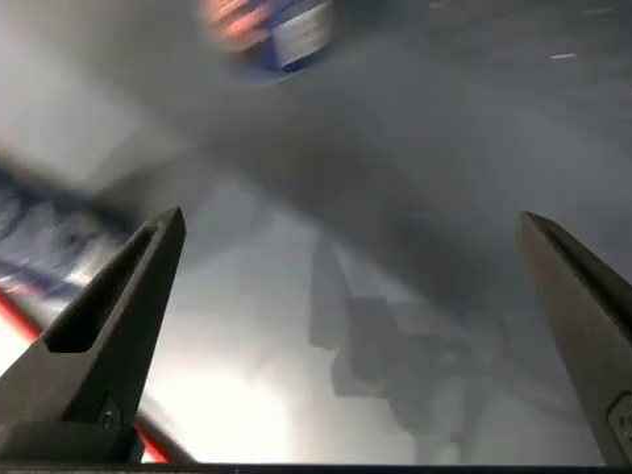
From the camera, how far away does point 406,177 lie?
0.289 metres

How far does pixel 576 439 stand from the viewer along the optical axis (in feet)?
0.761

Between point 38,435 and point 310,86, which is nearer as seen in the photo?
point 38,435

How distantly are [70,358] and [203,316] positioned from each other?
192mm

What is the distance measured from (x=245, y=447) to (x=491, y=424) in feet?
0.446

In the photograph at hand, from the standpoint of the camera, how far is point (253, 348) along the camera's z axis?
25.7 centimetres

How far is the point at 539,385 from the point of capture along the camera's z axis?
0.793ft

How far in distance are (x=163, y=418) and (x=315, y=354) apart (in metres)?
0.093

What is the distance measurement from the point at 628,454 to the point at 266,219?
0.756 ft

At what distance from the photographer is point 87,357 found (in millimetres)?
77

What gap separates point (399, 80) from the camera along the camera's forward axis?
31.1 centimetres

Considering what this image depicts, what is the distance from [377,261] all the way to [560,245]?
0.169m

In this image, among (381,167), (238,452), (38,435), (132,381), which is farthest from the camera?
(381,167)

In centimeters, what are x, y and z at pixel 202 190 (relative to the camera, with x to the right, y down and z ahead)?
(-7.7, -3.2, 29.3)

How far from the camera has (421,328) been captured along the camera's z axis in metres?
0.256

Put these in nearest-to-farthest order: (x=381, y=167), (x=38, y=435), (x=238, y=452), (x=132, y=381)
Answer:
(x=38, y=435), (x=132, y=381), (x=238, y=452), (x=381, y=167)

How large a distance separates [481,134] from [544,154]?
0.043 m

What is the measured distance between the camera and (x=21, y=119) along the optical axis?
0.321 m

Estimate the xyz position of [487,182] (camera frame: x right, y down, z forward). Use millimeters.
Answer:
(114, -36, 285)

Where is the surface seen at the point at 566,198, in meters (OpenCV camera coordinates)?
(0.164, -0.026, 0.280)

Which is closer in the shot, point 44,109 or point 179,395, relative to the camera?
point 179,395

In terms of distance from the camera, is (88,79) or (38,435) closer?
(38,435)

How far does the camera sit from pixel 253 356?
0.255 metres
